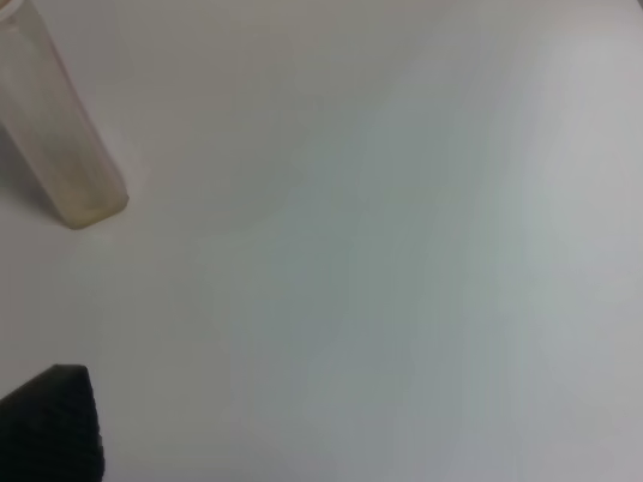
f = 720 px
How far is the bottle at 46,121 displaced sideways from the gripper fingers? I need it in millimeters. left: 206 mm
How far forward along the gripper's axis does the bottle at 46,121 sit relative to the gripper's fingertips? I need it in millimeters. 339 mm
